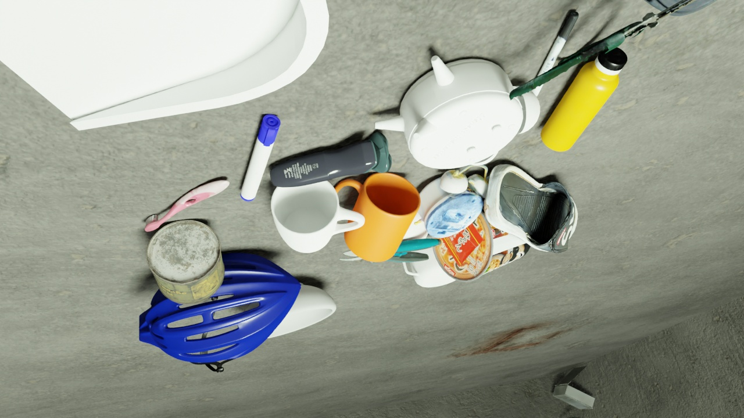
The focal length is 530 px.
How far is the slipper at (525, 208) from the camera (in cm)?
79.7
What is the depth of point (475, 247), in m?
0.779
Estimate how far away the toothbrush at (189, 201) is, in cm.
64.6
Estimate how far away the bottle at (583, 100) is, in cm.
61.8
